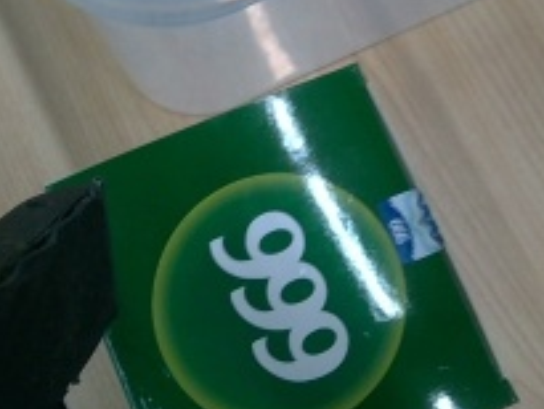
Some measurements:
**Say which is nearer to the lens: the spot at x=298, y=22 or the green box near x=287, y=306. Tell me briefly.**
That would be the green box near x=287, y=306.

